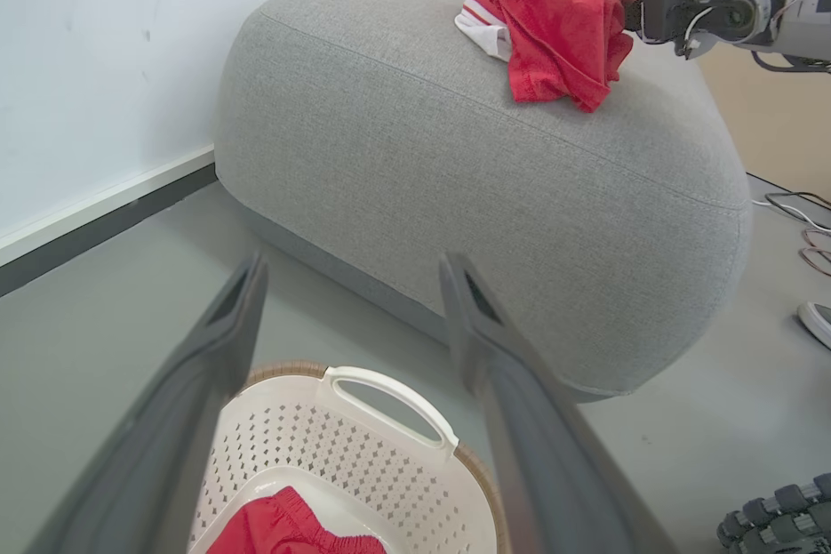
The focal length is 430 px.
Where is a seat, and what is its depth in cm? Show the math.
Position in the image: (447, 163)
Edges: (229, 51), (738, 276)
Span in pixels = √((738 − 229)² + (276 − 51)²) = 557 px
True span ≈ 51.6 cm
Distance = focal length × true span ÷ span in pixels = 430 × 51.6 ÷ 557 = 39.8 cm
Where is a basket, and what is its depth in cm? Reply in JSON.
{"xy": [349, 447], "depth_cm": 37.1}
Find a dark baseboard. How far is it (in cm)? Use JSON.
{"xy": [3, 269], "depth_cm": 46.4}
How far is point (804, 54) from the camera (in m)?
0.305
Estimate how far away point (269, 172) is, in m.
0.468
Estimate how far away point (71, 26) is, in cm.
41.0
